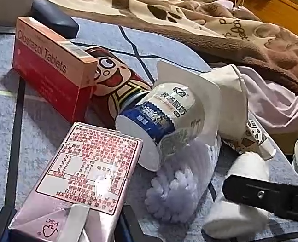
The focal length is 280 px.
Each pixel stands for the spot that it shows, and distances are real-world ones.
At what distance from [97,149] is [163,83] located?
0.106 m

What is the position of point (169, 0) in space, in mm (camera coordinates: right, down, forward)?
(133, -611, 1363)

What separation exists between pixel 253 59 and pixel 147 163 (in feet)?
2.492

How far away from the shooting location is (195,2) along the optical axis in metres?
1.310

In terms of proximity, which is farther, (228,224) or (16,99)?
(16,99)

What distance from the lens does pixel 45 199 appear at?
0.330 ft

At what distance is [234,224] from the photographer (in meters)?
0.186

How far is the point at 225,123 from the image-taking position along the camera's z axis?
0.893ft

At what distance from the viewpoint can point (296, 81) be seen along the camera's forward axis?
0.916 m

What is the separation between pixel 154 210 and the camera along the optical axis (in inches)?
7.41

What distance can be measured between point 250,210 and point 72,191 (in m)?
0.137

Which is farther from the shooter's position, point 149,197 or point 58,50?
point 58,50

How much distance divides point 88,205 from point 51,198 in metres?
0.015

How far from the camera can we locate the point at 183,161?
20.5cm

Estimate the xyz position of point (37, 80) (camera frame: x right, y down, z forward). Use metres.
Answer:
(-0.104, -0.040, 0.252)

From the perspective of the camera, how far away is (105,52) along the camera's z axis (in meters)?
0.265

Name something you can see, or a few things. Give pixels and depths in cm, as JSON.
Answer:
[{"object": "glossy pink carton", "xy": [76, 209], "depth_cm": 10.0}]

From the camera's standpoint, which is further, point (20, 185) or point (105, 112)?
point (105, 112)
